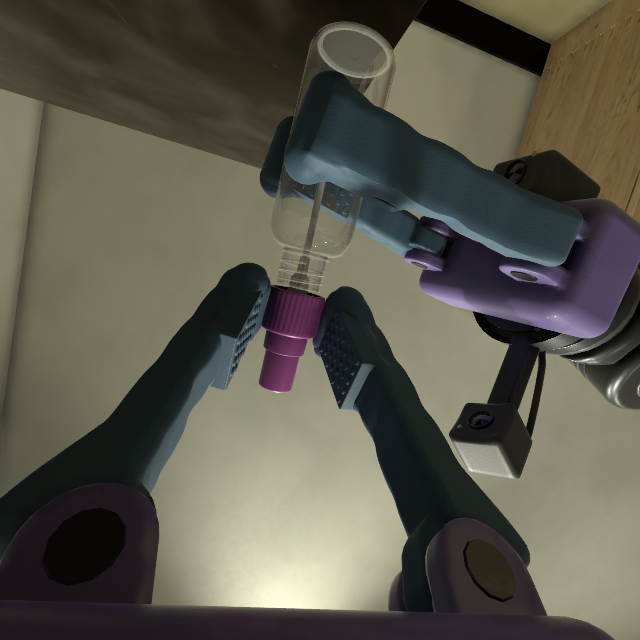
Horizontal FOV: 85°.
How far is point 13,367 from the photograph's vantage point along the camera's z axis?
3.069 ft

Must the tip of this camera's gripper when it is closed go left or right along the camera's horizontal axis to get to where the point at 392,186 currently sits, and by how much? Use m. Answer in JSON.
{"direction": "right", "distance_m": 0.032}

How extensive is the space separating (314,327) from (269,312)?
0.057 feet

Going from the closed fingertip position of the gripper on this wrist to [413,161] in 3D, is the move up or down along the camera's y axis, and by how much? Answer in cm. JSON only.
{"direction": "up", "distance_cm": 4.2}

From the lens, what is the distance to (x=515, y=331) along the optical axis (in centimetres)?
16.7

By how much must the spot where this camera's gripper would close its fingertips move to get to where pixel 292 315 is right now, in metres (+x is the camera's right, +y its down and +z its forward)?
(0.001, 0.003, -0.013)

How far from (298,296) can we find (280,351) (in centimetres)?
2.2

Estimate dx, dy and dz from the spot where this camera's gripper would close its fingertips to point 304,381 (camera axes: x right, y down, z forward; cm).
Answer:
(-3.8, 19.8, 96.0)

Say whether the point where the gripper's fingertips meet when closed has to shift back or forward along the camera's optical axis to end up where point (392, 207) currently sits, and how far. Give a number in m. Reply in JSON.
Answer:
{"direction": "back", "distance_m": 0.022}

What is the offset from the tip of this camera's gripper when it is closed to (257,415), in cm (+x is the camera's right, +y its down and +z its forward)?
(-18.5, 30.3, 95.1)

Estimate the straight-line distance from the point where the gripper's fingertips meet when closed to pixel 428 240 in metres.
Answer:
0.09

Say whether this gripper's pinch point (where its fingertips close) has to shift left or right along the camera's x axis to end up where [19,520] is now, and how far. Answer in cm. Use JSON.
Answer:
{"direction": "left", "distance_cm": 3.2}

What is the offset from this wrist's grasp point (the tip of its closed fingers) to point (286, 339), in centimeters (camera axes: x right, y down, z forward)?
(-0.2, 1.2, -0.9)

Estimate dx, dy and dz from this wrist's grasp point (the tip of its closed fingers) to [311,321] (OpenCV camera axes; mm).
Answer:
(8, 5, -9)

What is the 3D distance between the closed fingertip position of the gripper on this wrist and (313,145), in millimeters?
59

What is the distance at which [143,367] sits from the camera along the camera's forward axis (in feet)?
3.27

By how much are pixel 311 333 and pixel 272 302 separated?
18 mm

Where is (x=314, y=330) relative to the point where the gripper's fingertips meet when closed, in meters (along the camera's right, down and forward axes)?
(0.009, 0.008, -0.006)

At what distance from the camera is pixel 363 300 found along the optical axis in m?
0.13

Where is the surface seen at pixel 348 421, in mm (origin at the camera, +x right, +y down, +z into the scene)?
(94, 335, 1149)
